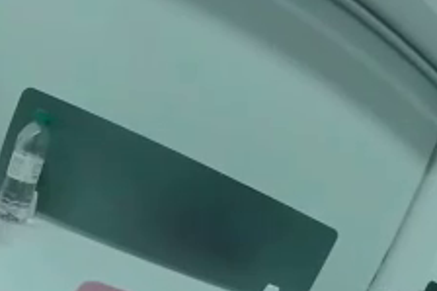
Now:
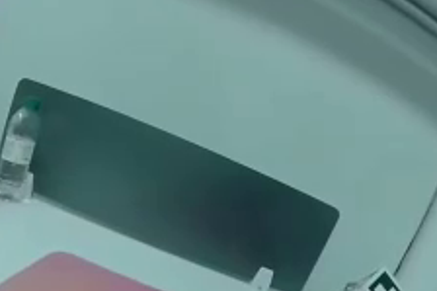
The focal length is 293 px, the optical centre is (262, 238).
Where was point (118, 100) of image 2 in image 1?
[113, 111]
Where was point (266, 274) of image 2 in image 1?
[272, 290]
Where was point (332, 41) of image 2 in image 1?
[325, 69]
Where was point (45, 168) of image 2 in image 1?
[51, 186]
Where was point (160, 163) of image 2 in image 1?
[175, 186]
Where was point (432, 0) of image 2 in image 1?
[416, 36]
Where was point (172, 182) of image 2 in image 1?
[186, 205]
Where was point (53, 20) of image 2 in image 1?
[46, 19]
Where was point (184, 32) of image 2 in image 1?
[185, 47]
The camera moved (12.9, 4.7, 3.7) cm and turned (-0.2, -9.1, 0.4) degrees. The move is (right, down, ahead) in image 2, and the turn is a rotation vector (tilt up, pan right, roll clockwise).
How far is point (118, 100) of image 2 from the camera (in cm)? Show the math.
In image 1: (113, 111)
Lens distortion: too large to triangulate
Depth ~ 80.0 cm
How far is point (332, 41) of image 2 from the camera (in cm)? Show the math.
In image 1: (325, 69)
Lens distortion: too large to triangulate
Depth ~ 82.9 cm
